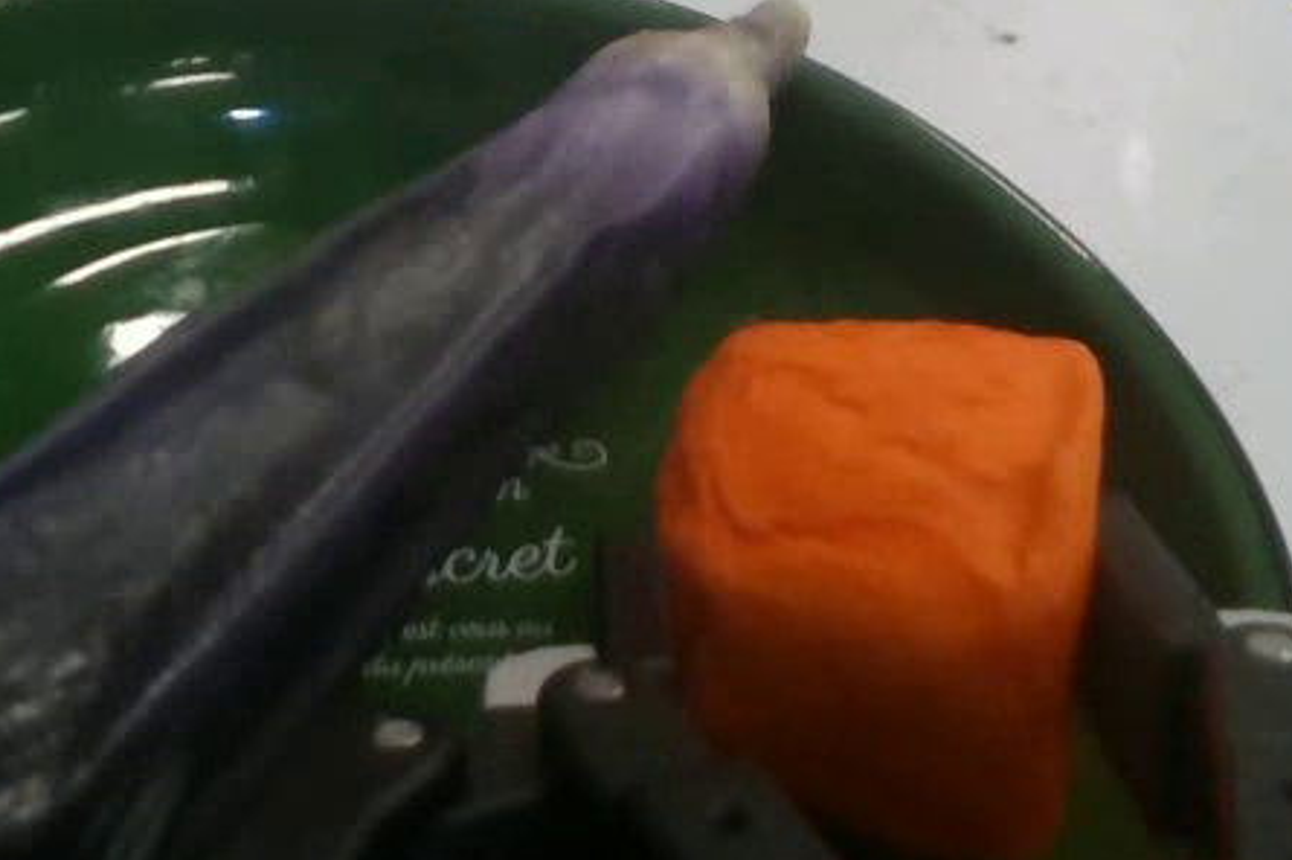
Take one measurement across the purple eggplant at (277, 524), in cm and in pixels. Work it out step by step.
Physical size ≈ 4.5 cm
Edge pixels: (131, 362), (380, 638)
Size in the image = √((380 - 131)² + (638 - 362)²) = 372 px
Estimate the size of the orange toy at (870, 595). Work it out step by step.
Physical size ≈ 5.2 cm
Edge pixels: (852, 827), (892, 323)
Size in the image = √((892 - 852)² + (827 - 323)²) = 506 px
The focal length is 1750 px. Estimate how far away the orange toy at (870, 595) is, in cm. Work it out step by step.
Distance from the camera = focal length · physical size / size in the image = 1750 · 5.2 / 506 = 18.0 cm
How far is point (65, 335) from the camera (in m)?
0.256
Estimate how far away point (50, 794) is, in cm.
16.4
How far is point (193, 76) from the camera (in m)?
0.283
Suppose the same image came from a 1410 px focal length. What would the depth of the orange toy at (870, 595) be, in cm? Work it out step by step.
Distance from the camera = focal length · physical size / size in the image = 1410 · 5.2 / 506 = 14.5 cm
